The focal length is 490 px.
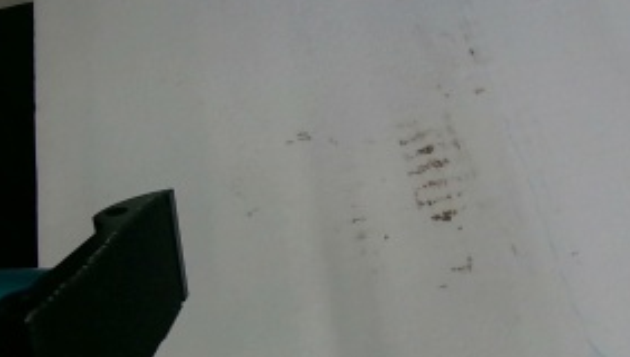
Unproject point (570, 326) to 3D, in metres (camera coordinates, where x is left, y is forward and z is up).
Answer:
(-0.154, 0.279, -0.090)

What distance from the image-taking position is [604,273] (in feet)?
0.95

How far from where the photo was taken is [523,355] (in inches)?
10.80

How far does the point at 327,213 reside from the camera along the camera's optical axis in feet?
0.99

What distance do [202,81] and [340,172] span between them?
0.11 meters

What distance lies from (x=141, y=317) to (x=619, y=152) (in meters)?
0.33

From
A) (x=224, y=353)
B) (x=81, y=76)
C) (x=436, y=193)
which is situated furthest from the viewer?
(x=81, y=76)

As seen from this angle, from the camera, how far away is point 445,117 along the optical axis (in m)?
0.32

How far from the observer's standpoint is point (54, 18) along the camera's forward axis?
1.143 ft

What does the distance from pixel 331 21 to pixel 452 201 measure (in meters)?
0.15

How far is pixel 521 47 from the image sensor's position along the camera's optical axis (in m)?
0.34

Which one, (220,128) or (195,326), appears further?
(220,128)

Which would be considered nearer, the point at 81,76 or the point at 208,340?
the point at 208,340

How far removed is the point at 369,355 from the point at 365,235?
0.07 meters

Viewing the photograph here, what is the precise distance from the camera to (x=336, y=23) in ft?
1.14

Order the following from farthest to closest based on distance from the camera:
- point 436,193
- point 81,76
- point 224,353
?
point 81,76 > point 436,193 > point 224,353

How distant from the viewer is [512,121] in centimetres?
32.2

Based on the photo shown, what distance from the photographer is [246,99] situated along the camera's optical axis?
32.8cm

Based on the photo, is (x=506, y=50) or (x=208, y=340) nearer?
(x=208, y=340)

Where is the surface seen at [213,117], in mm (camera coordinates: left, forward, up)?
(65, 324, 40)

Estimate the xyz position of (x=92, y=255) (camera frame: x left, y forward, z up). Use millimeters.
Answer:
(32, 74, -11)

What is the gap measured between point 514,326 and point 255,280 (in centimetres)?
15.6

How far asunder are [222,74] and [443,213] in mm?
173
